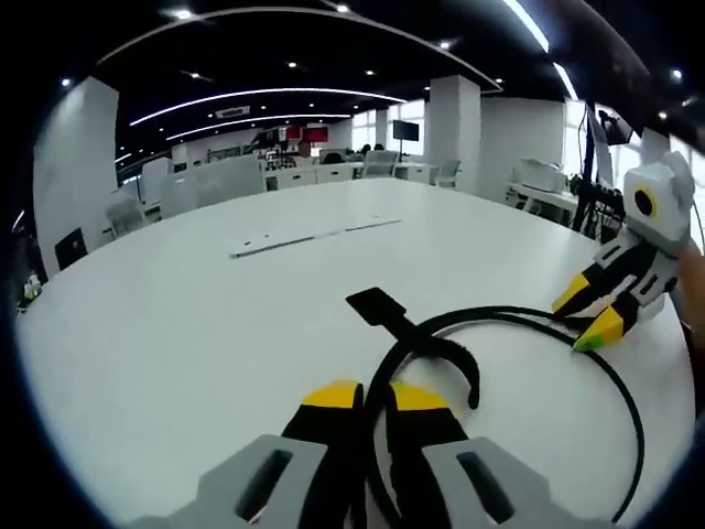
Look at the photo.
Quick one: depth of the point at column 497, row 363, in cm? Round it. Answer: Its depth is about 13 centimetres.
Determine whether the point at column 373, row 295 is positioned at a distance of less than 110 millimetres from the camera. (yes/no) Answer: No.
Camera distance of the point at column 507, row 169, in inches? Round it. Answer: 149 inches.
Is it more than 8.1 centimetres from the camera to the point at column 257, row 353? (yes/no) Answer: Yes.
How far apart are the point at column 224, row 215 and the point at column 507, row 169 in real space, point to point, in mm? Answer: Best guess: 4957 millimetres.
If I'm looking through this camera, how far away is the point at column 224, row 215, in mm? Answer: I'd estimate 519 millimetres.
